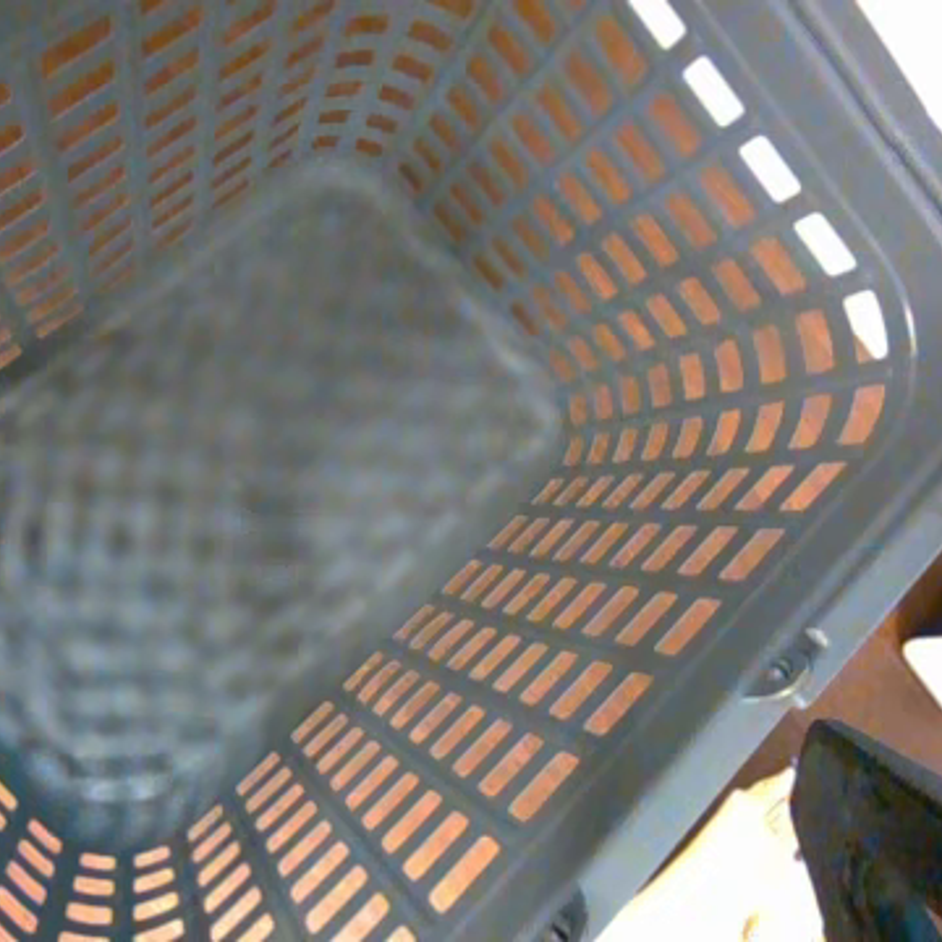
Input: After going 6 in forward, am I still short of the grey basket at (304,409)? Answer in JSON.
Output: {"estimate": true}
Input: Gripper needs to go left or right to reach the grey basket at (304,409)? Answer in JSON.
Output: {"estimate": "left"}
